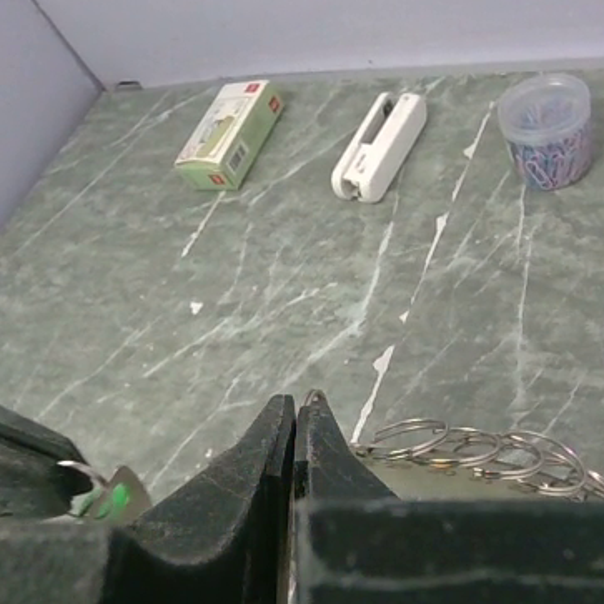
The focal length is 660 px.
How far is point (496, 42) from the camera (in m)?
0.57
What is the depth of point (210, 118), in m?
0.61
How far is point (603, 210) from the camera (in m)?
0.44
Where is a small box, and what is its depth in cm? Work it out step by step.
Pixel: (215, 162)
Endpoints: (197, 189), (262, 81)
Size in the image = √((262 - 197)² + (189 - 81)²) = 126 px
Real size ≈ 11.9 cm
Distance from the camera = focal length · real size / size in the image = 660 · 11.9 / 126 = 62.3 cm
